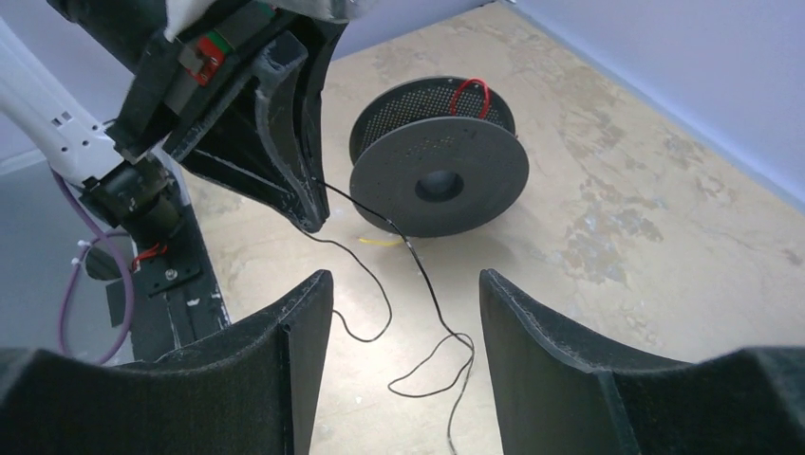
How far is it, along the gripper's heading, from the fingertips to the black two-flanged spool located at (439, 158), in mm? Number only.
=> 241
How far is it, along the gripper's heading, from the fingertips to the black perforated spool located at (415, 101), in mm? Number only.
=> 300
L/R offset to the black perforated spool located at (415, 101) from the tips, in mm? Number only. Use signs: + is right.
=> 7
what's the side-to-side gap from the fingers to the black two-flanged spool located at (439, 158)
In mm, please. Number only. Positive means right.
=> 32
